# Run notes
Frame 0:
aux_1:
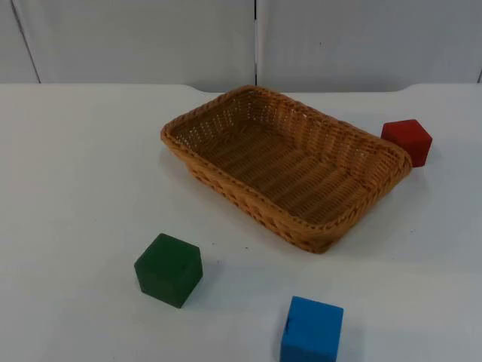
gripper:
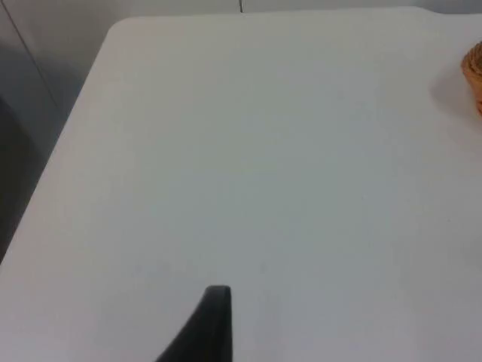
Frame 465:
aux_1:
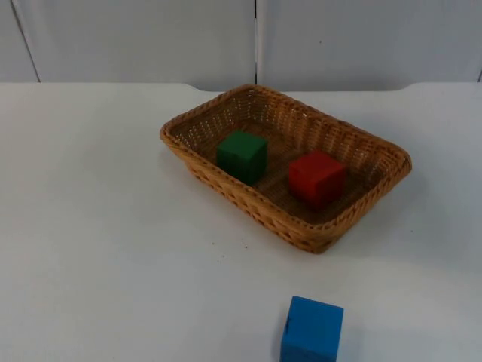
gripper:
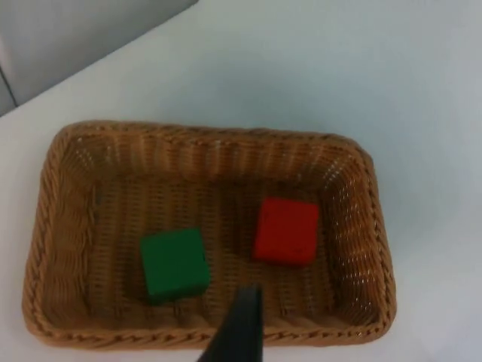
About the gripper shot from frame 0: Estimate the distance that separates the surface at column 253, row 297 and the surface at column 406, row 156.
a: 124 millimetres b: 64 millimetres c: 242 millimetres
c
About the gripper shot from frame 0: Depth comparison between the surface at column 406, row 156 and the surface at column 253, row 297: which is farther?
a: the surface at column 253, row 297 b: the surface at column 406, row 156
b
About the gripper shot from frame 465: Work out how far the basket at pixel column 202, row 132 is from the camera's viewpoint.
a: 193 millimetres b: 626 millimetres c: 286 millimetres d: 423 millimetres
d
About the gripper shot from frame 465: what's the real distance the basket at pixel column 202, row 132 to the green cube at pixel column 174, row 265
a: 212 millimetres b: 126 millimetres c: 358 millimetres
b
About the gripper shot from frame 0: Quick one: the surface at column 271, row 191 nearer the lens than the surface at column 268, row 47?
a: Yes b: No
a
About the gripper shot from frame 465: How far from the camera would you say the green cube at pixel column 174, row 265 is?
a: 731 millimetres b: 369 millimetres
b
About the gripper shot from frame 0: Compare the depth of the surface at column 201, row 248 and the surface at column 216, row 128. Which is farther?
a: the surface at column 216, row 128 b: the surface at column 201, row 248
a
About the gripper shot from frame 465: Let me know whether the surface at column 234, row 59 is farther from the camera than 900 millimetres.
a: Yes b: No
b
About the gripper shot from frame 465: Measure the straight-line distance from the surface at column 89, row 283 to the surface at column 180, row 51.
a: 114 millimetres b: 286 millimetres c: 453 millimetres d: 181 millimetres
b
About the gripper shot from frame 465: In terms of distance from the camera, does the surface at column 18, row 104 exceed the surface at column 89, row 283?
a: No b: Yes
b
